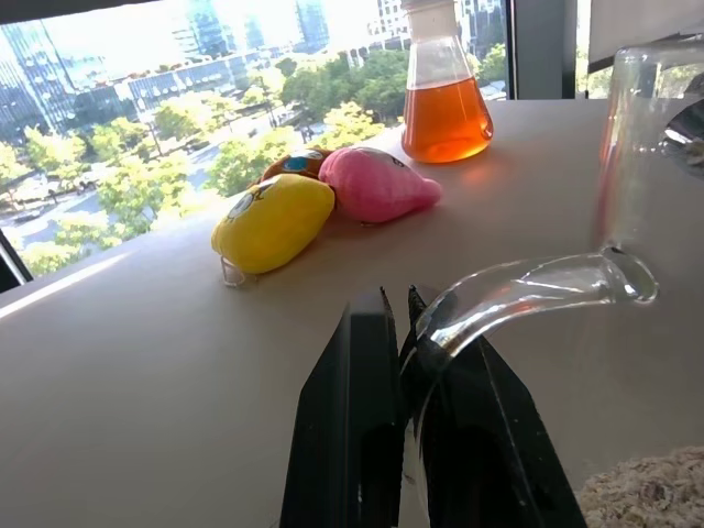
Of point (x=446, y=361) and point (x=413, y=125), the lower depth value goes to point (x=446, y=361).
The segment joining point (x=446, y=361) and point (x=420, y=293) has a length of 2.3cm.
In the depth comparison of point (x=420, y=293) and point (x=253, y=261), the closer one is point (x=420, y=293).
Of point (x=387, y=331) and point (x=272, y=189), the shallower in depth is point (x=387, y=331).
